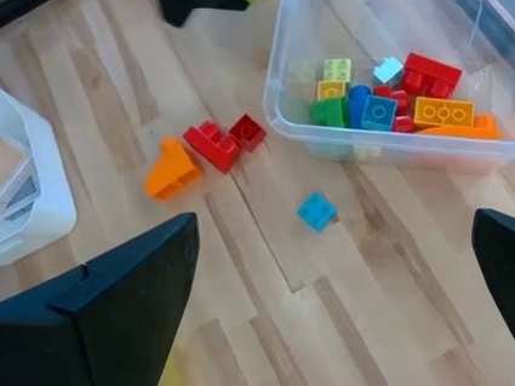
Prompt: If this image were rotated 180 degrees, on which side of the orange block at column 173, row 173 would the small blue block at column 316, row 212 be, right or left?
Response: left

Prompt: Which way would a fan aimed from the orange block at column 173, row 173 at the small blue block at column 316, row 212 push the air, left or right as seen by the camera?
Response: right

